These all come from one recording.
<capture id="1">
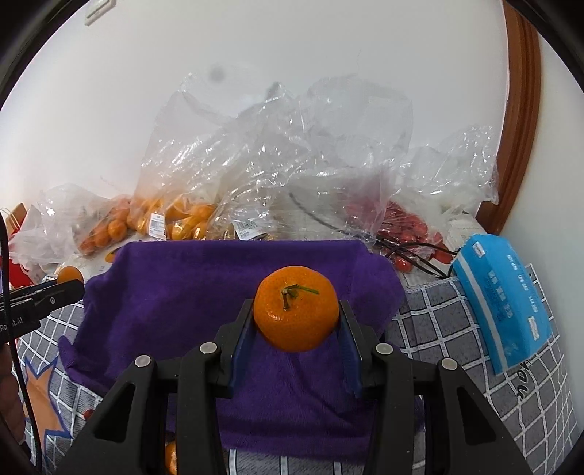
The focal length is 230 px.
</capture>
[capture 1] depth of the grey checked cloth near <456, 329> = 18.4 centimetres.
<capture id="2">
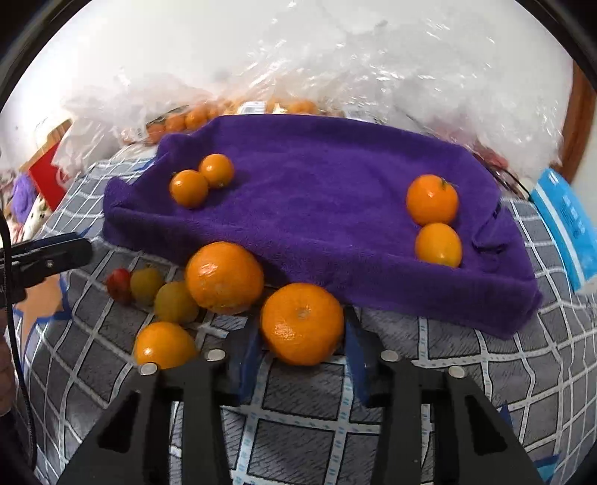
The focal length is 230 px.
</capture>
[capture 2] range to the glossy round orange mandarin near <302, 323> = 9.6 centimetres.
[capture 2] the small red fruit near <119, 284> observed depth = 11.9 centimetres.
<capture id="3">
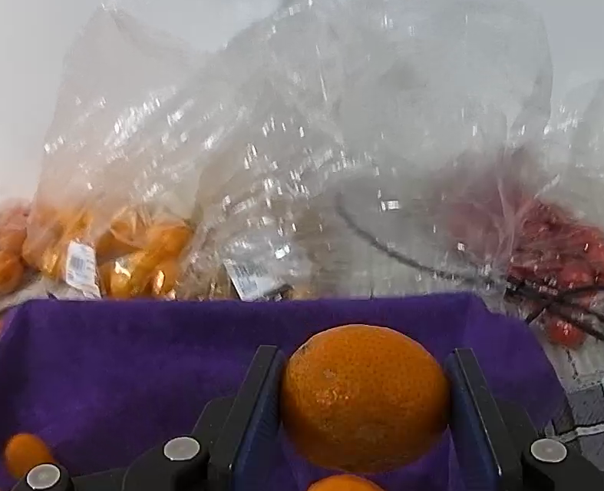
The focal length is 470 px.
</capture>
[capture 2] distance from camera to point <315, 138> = 25.0 centimetres.
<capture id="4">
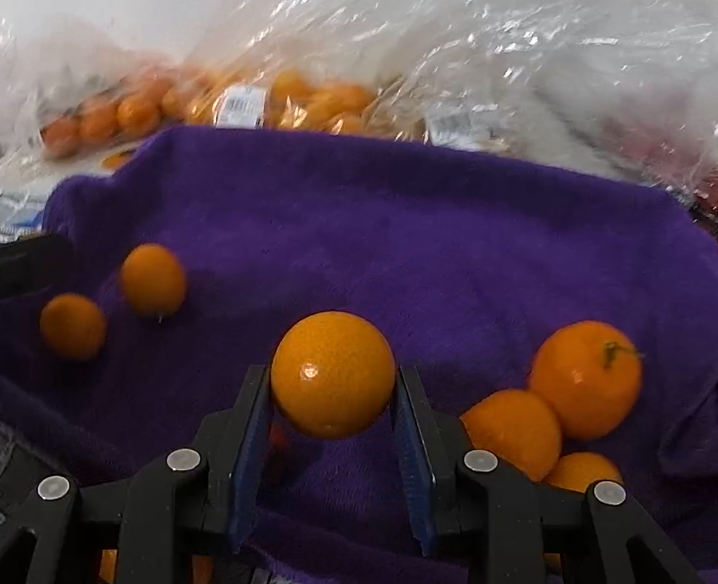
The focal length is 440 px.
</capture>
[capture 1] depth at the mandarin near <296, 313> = 9.3 centimetres.
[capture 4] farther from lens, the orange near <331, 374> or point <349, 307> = Point <349, 307>.
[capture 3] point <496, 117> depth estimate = 18.8 centimetres.
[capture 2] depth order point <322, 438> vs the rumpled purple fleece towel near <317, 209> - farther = The rumpled purple fleece towel near <317, 209>.
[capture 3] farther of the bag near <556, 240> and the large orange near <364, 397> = The bag.
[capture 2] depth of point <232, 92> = 30.1 centimetres.
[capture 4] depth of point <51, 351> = 16.4 centimetres.
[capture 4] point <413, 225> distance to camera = 23.4 centimetres.
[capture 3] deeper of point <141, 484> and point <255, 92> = Point <255, 92>.
